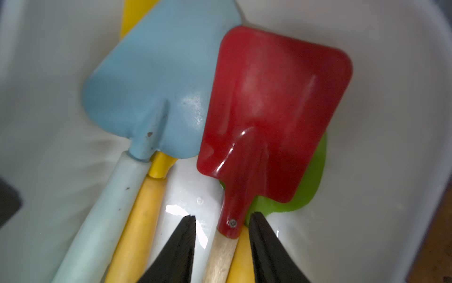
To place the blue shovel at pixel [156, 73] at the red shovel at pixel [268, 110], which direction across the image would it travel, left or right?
Right.
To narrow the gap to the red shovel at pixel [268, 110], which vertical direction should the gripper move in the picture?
Up.
